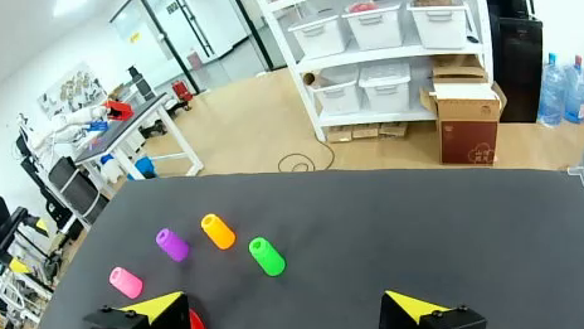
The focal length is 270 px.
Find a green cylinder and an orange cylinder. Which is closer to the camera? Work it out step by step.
Green cylinder: at (262, 250), depth ≈ 32.3 cm
Orange cylinder: at (214, 227), depth ≈ 39.2 cm
Compare the depths: 32.3 < 39.2
Closer to the camera: green cylinder
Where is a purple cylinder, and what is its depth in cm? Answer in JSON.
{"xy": [170, 242], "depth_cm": 40.3}
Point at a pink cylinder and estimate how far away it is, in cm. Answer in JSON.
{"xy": [125, 281], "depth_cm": 38.6}
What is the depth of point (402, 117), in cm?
150.8
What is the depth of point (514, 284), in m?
0.208
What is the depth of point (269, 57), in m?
3.393
